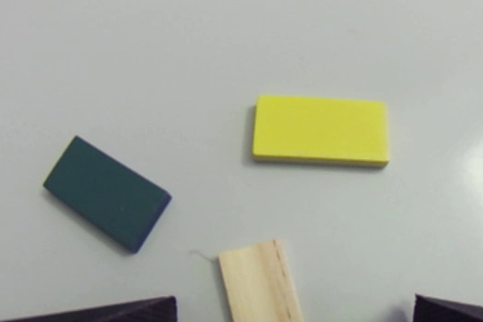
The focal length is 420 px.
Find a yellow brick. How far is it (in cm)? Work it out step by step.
Pixel: (315, 130)
Edge pixels: (254, 126), (386, 134)
Span in pixels = sqrt((386 - 254)^2 + (134 - 126)^2) = 132 px
Physical span ≈ 4.1 cm
Depth = focal length * physical span / span in pixels = 420 * 4.1 / 132 = 13.0 cm
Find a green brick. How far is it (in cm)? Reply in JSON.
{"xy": [93, 183], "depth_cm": 12.4}
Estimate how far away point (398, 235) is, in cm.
12.5
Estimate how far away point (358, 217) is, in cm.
12.6
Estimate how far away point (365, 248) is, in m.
0.124
